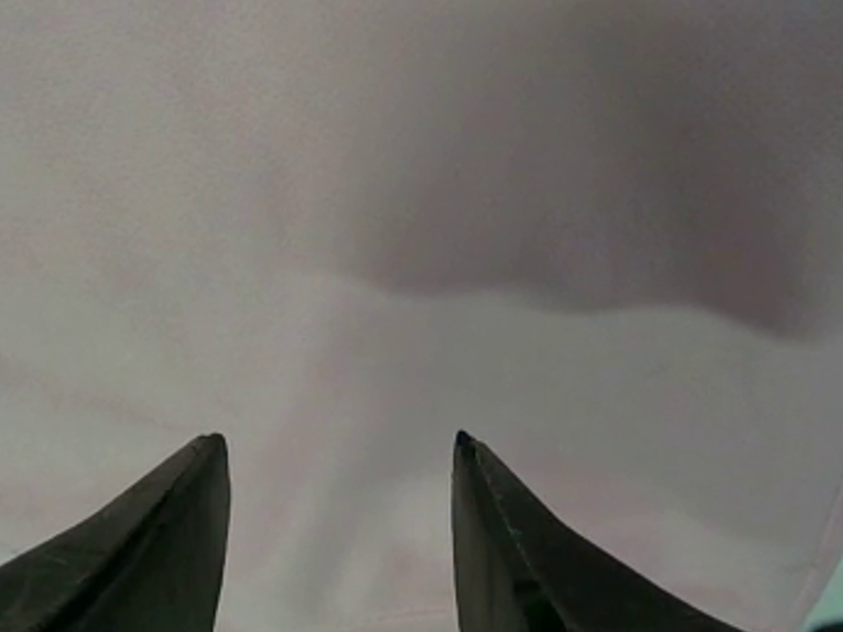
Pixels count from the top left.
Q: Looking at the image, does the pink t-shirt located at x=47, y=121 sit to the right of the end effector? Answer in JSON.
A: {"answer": false}
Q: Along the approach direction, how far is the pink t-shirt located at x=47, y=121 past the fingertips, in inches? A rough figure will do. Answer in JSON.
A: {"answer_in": 2}
